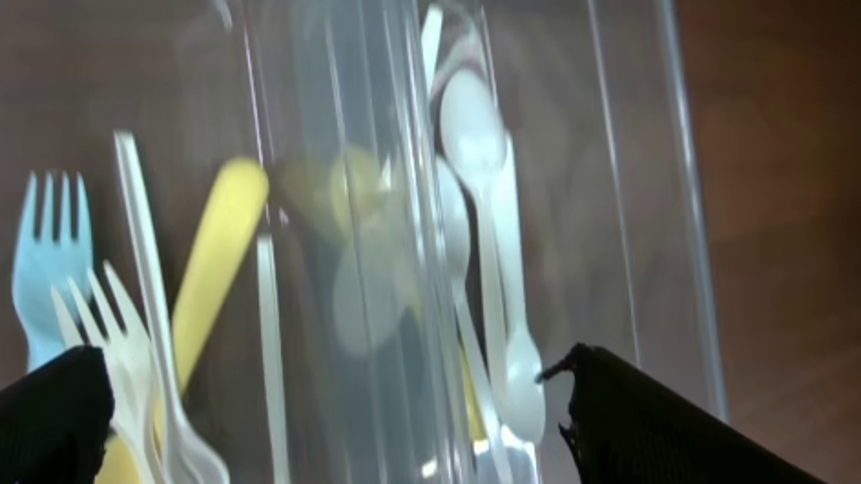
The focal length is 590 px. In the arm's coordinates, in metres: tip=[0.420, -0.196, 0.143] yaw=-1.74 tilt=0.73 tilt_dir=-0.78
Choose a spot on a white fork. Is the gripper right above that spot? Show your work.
White fork: at (110, 333)
Where the gripper would land: (159, 294)
Error right in the picture ≈ -0.017 m
Error up in the picture ≈ -0.013 m
Picture right, in the arm's axes = (cos(yaw), sin(yaw)) = (cos(-1.74), sin(-1.74)) = (-0.168, -0.986)
Picture up, in the arm's axes = (-sin(yaw), cos(yaw)) = (0.986, -0.168)
Move = error right * picture right + error up * picture up = -0.017 * (-0.168, -0.986) + (-0.013) * (0.986, -0.168) = (-0.010, 0.019) m
New position = tip + move = (0.420, -0.196) + (-0.010, 0.019) = (0.410, -0.177) m
Distance to move = sqrt((-0.010)^2 + 0.019^2) = 0.021 m
Lined up (within 0.02 m)? 0.021 >= 0.02, so no
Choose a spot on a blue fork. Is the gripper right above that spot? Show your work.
Blue fork: at (48, 260)
Where the gripper would land: (159, 294)
Error right in the picture ≈ -0.040 m
Error up in the picture ≈ 0.013 m
Picture right, in the arm's axes = (cos(yaw), sin(yaw)) = (cos(-1.74), sin(-1.74)) = (-0.168, -0.986)
Picture up, in the arm's axes = (-sin(yaw), cos(yaw)) = (0.986, -0.168)
Move = error right * picture right + error up * picture up = -0.040 * (-0.168, -0.986) + 0.013 * (0.986, -0.168) = (0.020, 0.037) m
New position = tip + move = (0.420, -0.196) + (0.020, 0.037) = (0.440, -0.159) m
Distance to move = sqrt(0.020^2 + 0.037^2) = 0.042 m
Lined up (within 0.02 m)? 0.042 >= 0.02, so no
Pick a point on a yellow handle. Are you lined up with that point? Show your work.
Yellow handle: at (216, 260)
Where the gripper would land: (159, 294)
Error right in the picture ≈ 0.020 m
Error up in the picture ≈ 0.014 m
Picture right, in the arm's axes = (cos(yaw), sin(yaw)) = (cos(-1.74), sin(-1.74)) = (-0.168, -0.986)
Picture up, in the arm's axes = (-sin(yaw), cos(yaw)) = (0.986, -0.168)
Move = error right * picture right + error up * picture up = 0.020 * (-0.168, -0.986) + 0.014 * (0.986, -0.168) = (0.010, -0.022) m
New position = tip + move = (0.420, -0.196) + (0.010, -0.022) = (0.430, -0.218) m
Distance to move = sqrt(0.010^2 + (-0.022)^2) = 0.024 m
Lined up (within 0.02 m)? 0.024 >= 0.02, so no
